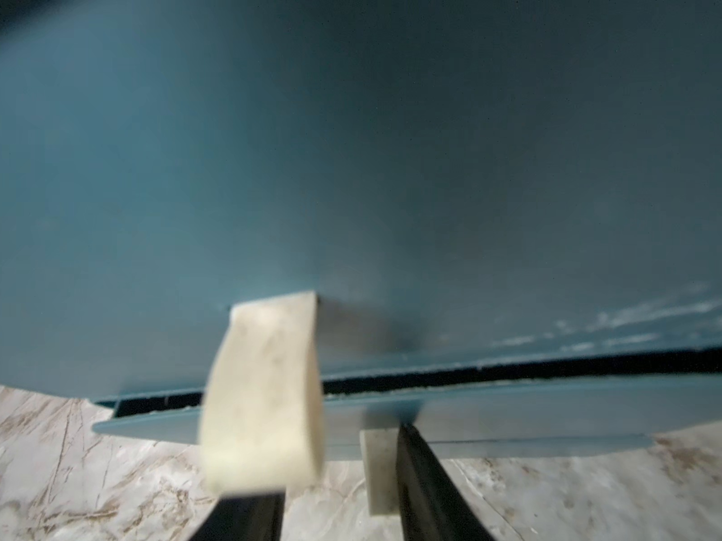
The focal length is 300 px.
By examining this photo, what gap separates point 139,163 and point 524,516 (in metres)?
0.220

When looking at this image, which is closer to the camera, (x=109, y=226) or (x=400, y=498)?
(x=109, y=226)

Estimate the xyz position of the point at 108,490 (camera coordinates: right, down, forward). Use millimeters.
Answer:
(-208, 169, 236)

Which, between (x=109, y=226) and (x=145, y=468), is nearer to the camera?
(x=109, y=226)

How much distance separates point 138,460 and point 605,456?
1.079 feet

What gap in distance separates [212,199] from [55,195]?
0.72 inches

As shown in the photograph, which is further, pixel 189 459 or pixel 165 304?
pixel 189 459

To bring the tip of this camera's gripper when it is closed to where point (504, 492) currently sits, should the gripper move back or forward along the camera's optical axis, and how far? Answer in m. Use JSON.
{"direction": "forward", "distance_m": 0.080}

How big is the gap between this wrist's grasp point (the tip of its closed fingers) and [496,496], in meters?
0.132

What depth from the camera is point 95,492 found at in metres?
0.238

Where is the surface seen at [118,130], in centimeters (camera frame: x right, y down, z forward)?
(-2.3, -1.2, 2.7)

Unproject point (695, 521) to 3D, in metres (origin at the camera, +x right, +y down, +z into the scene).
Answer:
(0.156, 0.110, 0.154)

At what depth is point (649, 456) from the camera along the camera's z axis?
0.168m

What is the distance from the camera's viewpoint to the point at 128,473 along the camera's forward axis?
239 mm

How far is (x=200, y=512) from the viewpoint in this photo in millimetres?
210

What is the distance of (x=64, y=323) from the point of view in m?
0.051

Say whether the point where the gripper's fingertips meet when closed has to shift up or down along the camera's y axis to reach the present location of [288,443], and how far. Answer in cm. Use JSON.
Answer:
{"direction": "up", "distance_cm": 3.3}

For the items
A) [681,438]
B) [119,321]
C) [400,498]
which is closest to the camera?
[119,321]

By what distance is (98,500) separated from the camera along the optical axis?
0.768ft

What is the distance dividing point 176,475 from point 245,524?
23.0 cm

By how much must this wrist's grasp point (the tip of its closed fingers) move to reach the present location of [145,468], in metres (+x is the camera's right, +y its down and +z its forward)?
(-0.171, 0.101, 0.142)

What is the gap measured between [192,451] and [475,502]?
20.7 cm

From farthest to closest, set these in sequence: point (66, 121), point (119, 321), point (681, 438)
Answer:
point (681, 438) > point (119, 321) > point (66, 121)

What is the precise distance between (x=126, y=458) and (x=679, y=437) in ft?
1.244

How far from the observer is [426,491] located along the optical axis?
69 mm

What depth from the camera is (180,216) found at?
0.109 ft

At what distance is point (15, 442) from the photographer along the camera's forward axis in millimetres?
287
